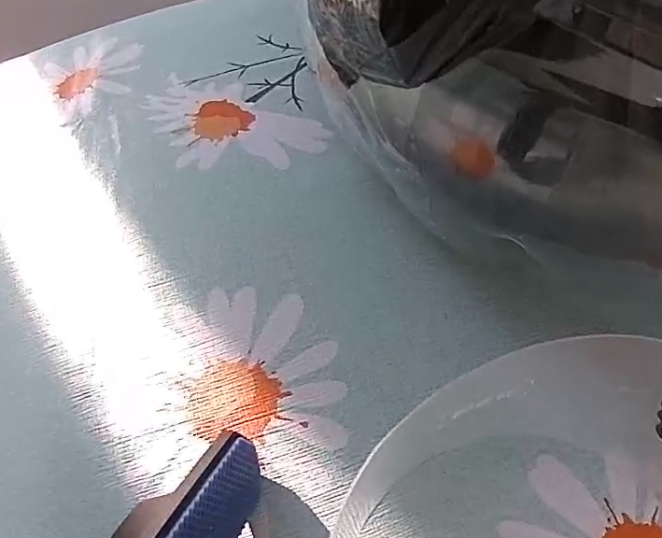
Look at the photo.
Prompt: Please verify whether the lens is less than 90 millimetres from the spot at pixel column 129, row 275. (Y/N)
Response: N

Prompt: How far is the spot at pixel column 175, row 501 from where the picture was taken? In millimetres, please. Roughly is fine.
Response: 92

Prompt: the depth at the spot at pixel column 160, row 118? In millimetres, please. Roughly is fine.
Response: 191

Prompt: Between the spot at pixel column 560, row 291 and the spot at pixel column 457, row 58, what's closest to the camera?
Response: spot at pixel column 457, row 58

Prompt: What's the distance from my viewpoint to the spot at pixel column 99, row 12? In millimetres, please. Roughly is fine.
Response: 1061

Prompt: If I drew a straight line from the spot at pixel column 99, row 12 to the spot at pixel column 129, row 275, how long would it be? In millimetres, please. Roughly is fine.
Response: 1145

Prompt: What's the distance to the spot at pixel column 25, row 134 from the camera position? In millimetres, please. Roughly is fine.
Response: 195

